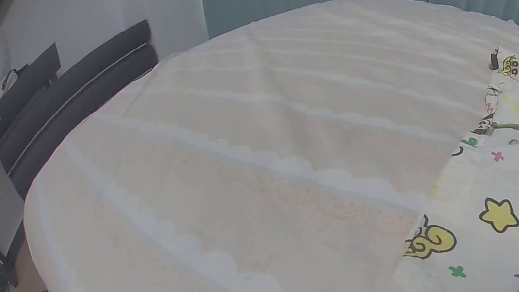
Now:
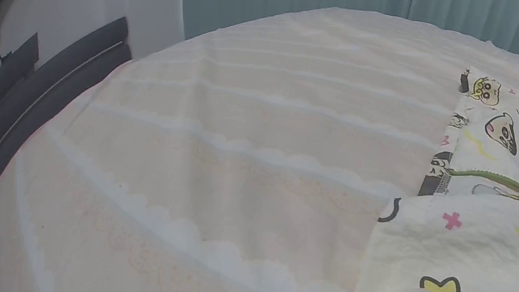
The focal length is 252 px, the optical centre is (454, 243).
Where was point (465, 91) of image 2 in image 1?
[495, 68]
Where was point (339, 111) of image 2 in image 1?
[396, 86]
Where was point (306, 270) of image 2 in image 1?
[402, 185]
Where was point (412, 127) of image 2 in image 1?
[457, 98]
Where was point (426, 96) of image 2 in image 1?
[463, 73]
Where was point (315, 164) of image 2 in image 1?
[390, 122]
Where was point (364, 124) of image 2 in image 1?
[419, 95]
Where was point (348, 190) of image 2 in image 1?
[420, 139]
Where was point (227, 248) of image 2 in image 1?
[338, 173]
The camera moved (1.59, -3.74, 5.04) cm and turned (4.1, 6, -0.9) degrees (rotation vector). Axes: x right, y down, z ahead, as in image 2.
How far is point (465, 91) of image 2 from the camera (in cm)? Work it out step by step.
Match in image 1: (495, 68)
Lens distortion: too large to triangulate
Depth ≈ 30.5 cm
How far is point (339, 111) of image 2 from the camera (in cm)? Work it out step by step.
Match in image 1: (396, 86)
Lens distortion: too large to triangulate
Depth ≈ 19.7 cm
